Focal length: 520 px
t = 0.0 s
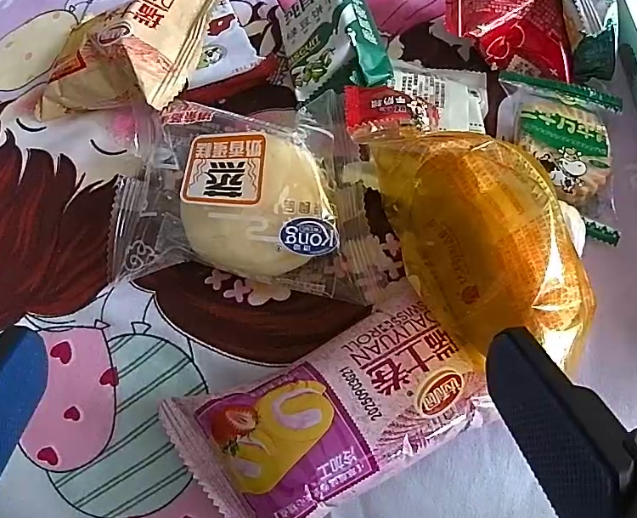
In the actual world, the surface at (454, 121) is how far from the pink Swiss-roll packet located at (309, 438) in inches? About 5.7 inches
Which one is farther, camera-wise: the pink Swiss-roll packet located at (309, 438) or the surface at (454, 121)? The surface at (454, 121)
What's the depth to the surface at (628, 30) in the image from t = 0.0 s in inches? About 9.2 inches
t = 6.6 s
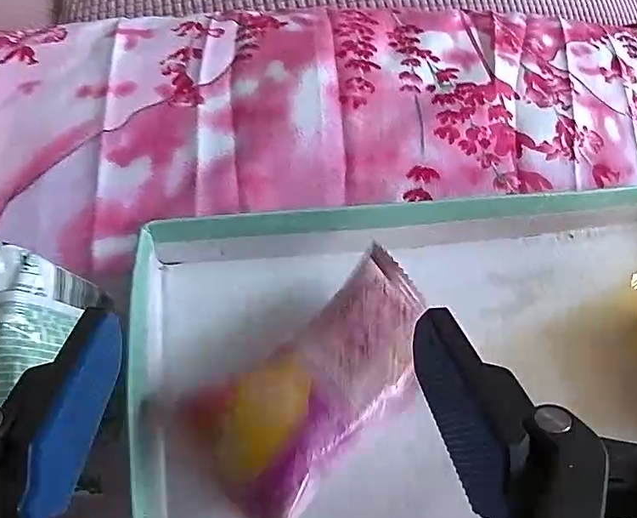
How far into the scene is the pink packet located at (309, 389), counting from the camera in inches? About 6.0 inches
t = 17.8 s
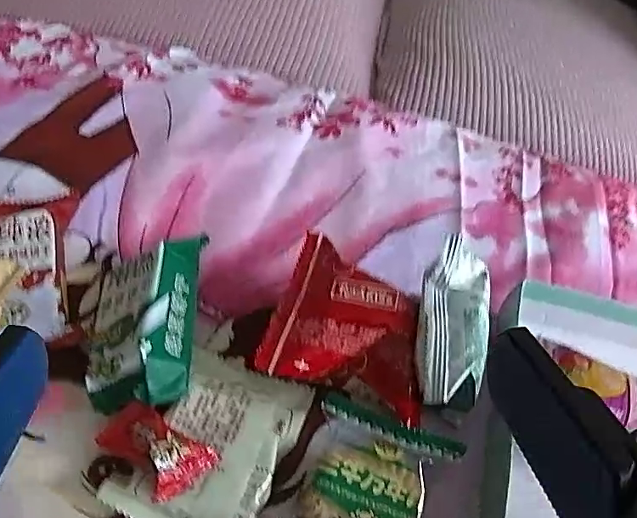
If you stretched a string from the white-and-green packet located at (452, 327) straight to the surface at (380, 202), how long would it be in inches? About 5.1 inches
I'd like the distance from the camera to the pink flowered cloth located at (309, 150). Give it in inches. About 13.1 inches
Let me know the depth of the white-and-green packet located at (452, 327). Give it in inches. About 8.0 inches
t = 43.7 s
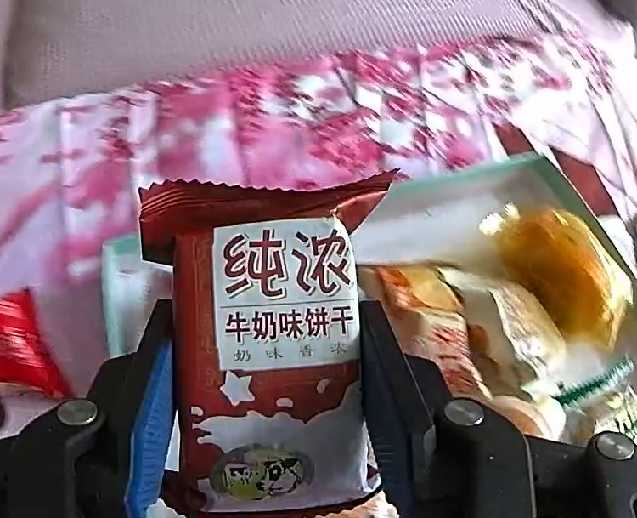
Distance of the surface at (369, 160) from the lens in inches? About 13.9 inches
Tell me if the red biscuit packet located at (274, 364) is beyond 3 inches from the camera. Yep
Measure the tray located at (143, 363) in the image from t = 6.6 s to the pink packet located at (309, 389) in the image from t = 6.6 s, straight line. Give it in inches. About 2.3 inches
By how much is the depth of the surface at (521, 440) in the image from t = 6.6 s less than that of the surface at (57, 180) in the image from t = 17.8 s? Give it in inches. 7.3 inches
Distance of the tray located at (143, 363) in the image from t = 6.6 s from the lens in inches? About 6.6 inches
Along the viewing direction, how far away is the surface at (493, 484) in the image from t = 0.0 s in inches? About 6.6 inches
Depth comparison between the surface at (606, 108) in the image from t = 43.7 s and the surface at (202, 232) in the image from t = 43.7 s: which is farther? The surface at (606, 108) in the image from t = 43.7 s
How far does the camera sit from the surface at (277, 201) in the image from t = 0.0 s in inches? About 6.9 inches
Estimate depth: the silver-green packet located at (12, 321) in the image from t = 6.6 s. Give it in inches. About 5.2 inches
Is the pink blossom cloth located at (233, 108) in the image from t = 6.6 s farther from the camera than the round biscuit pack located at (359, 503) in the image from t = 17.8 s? Yep
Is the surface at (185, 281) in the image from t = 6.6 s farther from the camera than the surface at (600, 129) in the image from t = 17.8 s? Nope
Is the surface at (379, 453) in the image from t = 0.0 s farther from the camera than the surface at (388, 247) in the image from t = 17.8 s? Nope
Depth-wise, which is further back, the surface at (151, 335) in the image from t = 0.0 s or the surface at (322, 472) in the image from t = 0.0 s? The surface at (151, 335) in the image from t = 0.0 s
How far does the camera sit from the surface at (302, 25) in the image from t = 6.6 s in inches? About 11.1 inches
